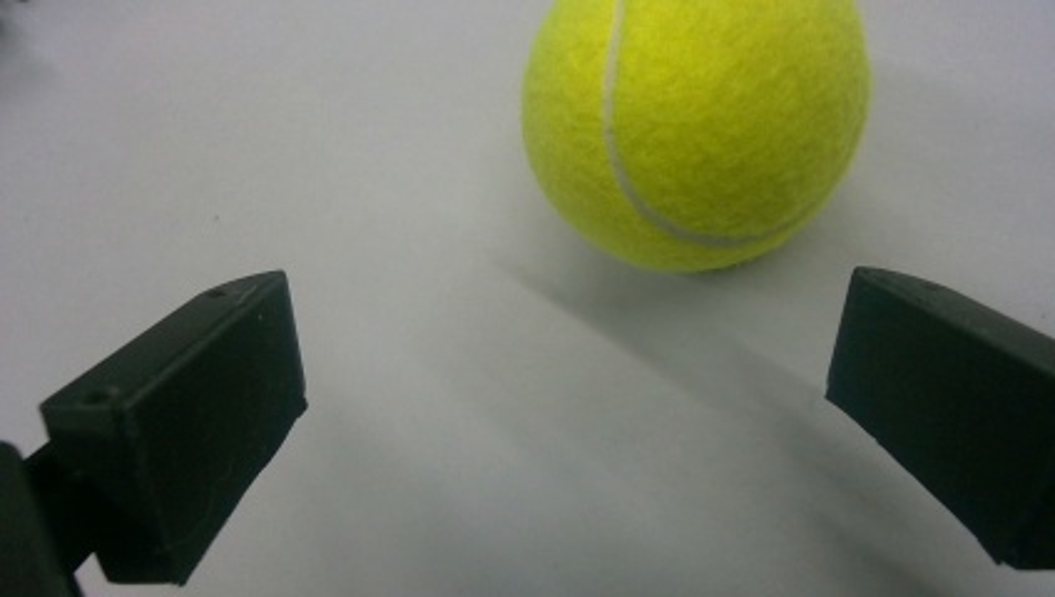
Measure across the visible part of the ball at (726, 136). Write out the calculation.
Actual size ≈ 5.8 cm
Edges: (523, 136), (859, 136)
Apparent size = 859 − 523 = 336 px
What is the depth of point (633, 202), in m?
0.09
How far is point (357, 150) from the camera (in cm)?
17.8
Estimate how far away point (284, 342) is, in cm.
8.3
